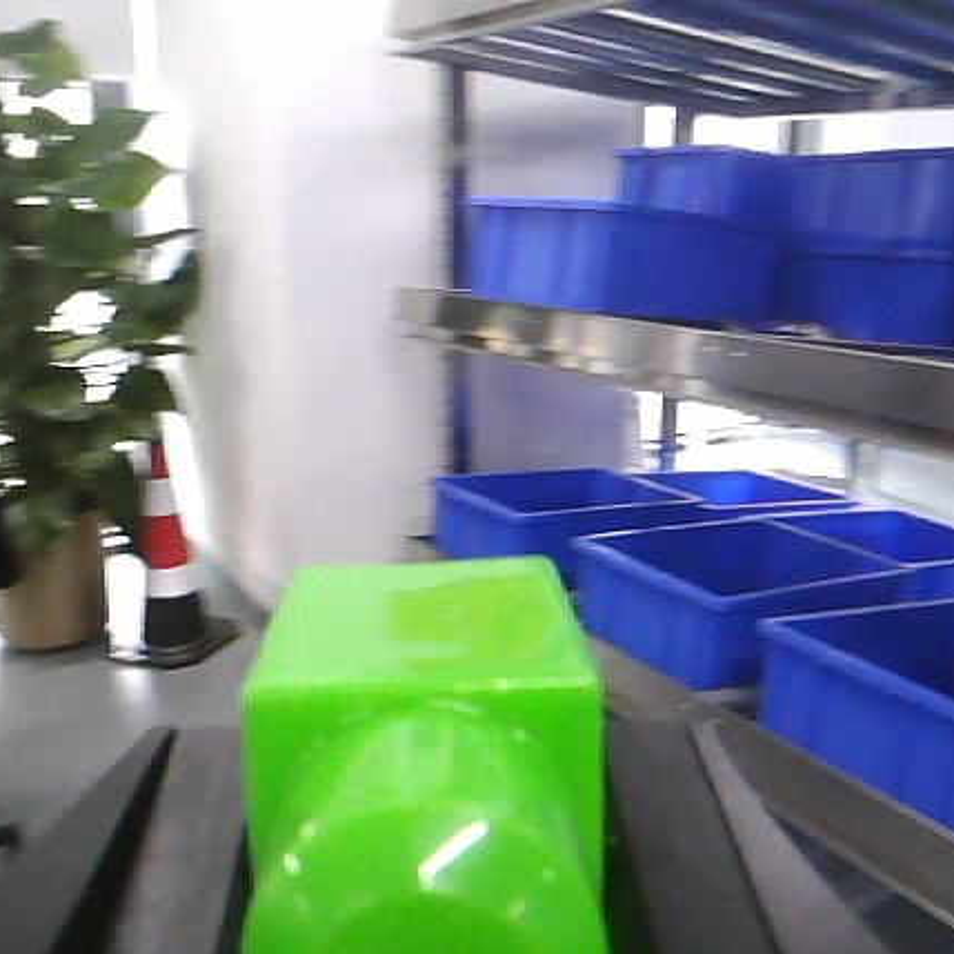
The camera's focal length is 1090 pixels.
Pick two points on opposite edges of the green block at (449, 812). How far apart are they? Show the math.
Real size ≈ 2.9 cm
Opposite edges: (247, 812), (605, 812)
Apparent size = 605 − 247 = 358 px
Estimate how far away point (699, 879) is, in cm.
8.1
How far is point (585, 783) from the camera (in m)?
0.09
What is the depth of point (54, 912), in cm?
7.7
